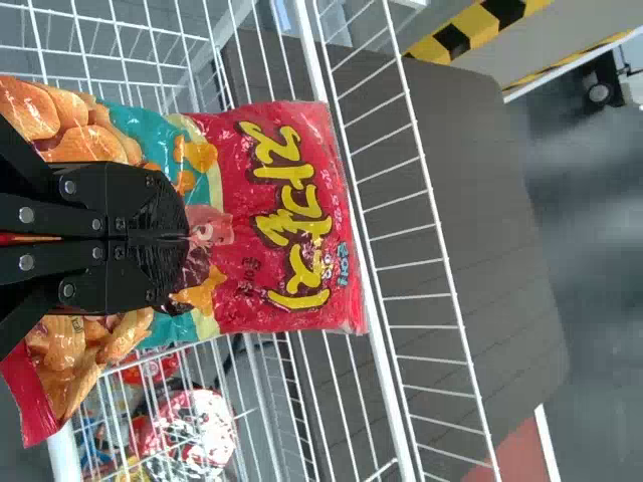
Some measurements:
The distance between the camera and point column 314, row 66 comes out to 38 centimetres.
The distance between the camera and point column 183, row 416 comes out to 57 centimetres.
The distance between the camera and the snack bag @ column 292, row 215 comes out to 23 centimetres.
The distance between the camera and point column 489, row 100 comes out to 95 centimetres.
